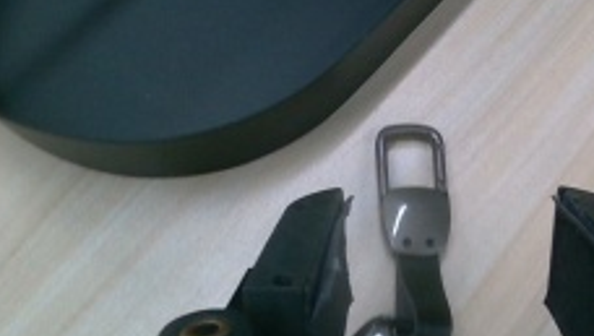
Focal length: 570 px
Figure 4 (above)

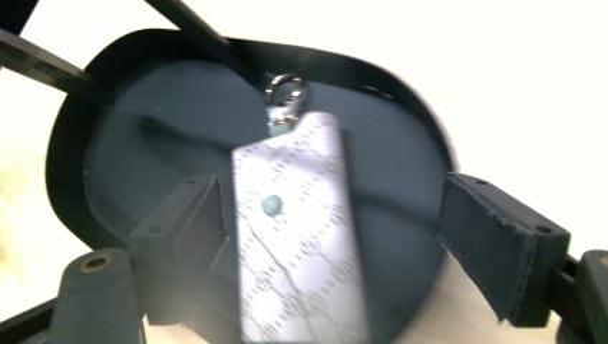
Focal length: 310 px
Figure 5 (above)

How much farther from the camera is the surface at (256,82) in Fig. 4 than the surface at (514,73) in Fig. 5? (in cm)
4.2 centimeters
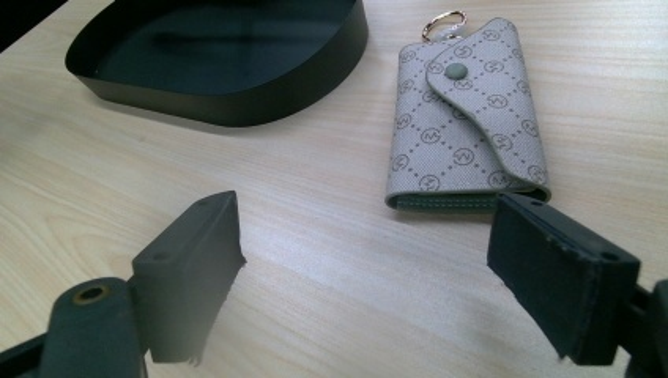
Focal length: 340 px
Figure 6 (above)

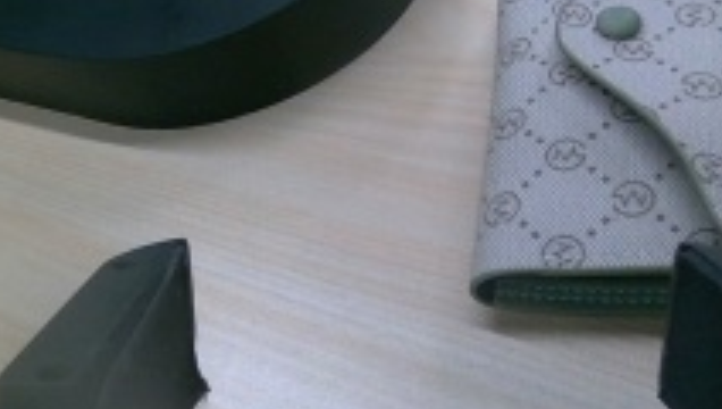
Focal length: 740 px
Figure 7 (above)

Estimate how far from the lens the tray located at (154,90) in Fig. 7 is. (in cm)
~22.2 centimeters
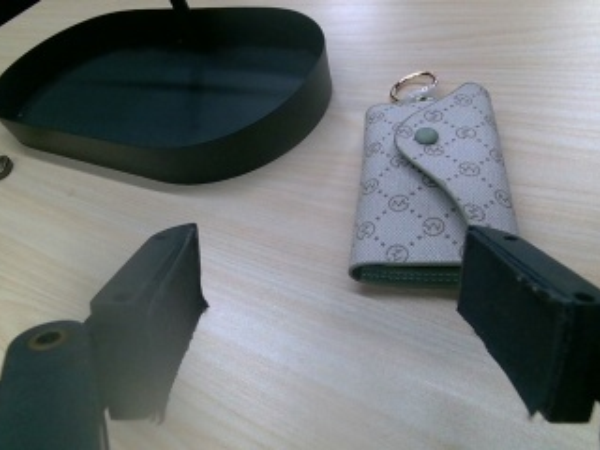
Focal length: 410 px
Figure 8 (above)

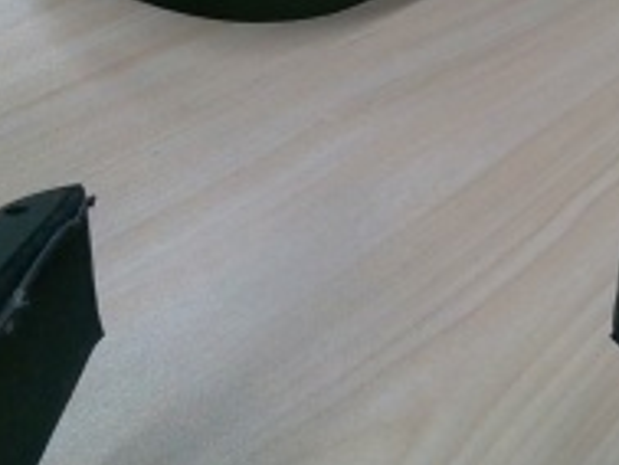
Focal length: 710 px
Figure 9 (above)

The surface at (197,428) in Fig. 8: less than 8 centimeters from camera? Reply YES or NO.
NO
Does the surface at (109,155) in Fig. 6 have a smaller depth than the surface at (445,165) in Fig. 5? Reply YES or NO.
NO
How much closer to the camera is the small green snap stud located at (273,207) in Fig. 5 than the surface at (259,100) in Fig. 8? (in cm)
11.7 centimeters
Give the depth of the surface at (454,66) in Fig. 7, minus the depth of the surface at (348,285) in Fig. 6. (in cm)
7.0 centimeters
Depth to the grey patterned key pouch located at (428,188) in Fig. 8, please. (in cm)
~17.3 centimeters
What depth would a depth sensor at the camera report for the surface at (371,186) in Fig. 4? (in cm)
~17.6 centimeters
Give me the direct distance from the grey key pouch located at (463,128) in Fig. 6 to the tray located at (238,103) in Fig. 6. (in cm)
~13.3 centimeters
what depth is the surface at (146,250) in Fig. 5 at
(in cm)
~6.5 centimeters
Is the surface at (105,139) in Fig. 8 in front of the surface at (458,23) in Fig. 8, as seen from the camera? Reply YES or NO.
YES
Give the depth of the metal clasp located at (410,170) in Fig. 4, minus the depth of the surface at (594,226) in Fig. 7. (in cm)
2.5 centimeters
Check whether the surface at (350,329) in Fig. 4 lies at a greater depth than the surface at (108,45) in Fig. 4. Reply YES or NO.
NO
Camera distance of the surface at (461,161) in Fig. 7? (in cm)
~19.8 centimeters
